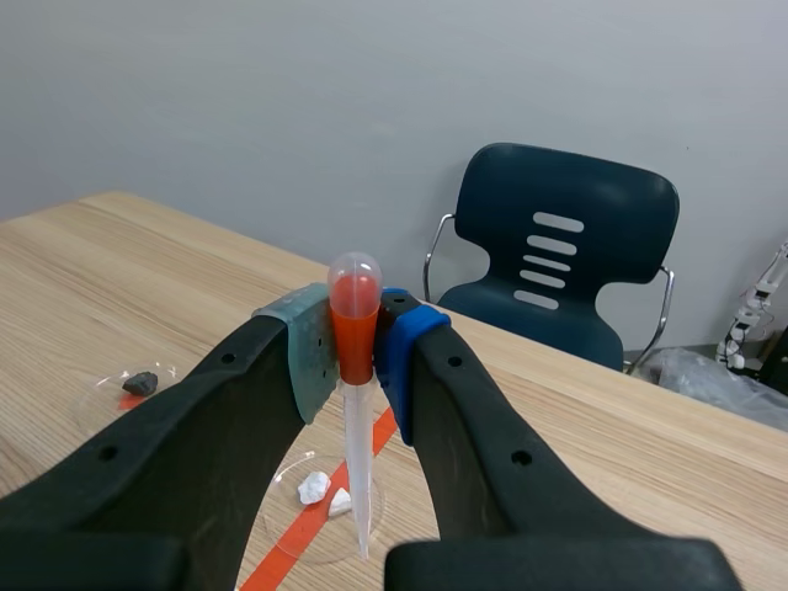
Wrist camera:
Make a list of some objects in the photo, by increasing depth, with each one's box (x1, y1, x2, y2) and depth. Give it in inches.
orange tape strip: [241, 408, 396, 591], 12.8 in
clear petri dish: [255, 452, 384, 564], 13.7 in
white stone: [329, 488, 352, 517], 14.1 in
white stone: [298, 472, 330, 505], 14.4 in
clear petri dish: [74, 361, 182, 437], 17.2 in
dark gray stone: [122, 372, 158, 398], 17.4 in
dark blue chair: [424, 143, 678, 372], 41.5 in
clear plastic bag: [643, 348, 788, 432], 58.9 in

